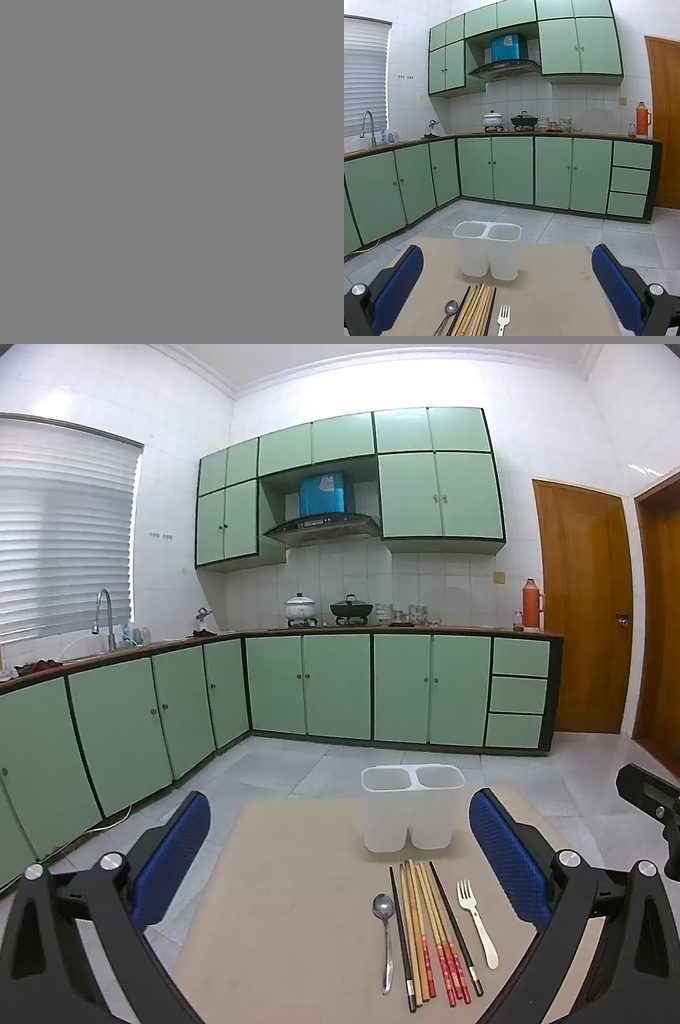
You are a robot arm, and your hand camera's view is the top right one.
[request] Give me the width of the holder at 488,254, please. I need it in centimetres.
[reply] About 14.1 centimetres
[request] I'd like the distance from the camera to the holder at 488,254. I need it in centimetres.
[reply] About 44.8 centimetres
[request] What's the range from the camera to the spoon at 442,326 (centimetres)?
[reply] About 32.0 centimetres
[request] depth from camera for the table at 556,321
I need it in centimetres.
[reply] About 33.3 centimetres
